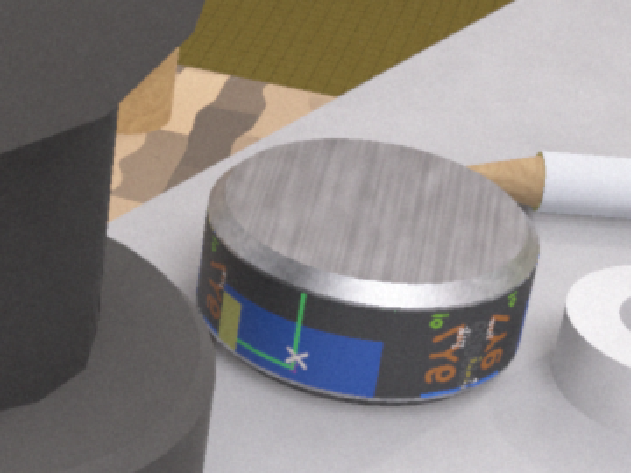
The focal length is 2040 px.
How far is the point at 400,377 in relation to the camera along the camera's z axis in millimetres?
495

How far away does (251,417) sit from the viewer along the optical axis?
1.611 ft

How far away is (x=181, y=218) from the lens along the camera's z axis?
575 millimetres

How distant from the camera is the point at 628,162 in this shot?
604 mm

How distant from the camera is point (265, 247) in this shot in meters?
0.49

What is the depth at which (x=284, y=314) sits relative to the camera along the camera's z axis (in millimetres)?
492

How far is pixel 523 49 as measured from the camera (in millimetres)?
715

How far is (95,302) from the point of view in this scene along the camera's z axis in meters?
0.44

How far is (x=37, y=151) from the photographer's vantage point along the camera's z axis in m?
0.39
